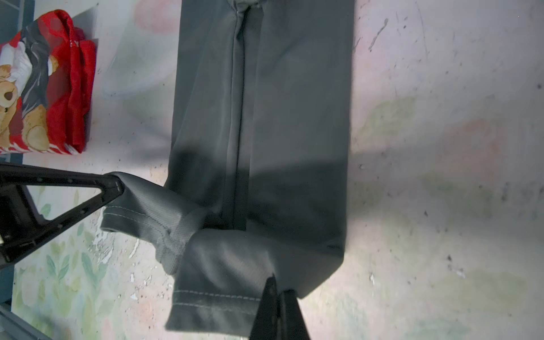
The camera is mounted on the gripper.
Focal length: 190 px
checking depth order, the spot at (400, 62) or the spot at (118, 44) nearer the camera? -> the spot at (400, 62)
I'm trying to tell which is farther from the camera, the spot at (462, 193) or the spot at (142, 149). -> the spot at (142, 149)
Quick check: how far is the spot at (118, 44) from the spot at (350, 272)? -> roughly 45.6 centimeters
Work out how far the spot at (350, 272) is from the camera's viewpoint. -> roughly 17.0 centimeters
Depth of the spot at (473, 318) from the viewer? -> roughly 13.8 centimeters
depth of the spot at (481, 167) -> roughly 14.1 centimeters
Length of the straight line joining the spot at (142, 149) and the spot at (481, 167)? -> roughly 37.7 centimeters
